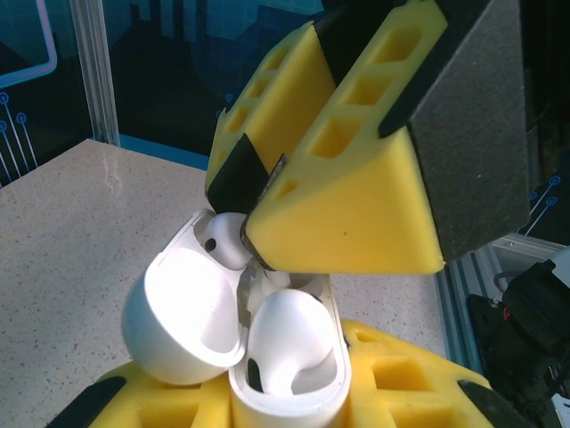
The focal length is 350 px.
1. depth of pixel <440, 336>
18 inches
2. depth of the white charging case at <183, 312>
2 inches
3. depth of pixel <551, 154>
4 inches
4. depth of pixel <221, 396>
2 inches
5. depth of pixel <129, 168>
26 inches
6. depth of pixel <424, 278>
21 inches
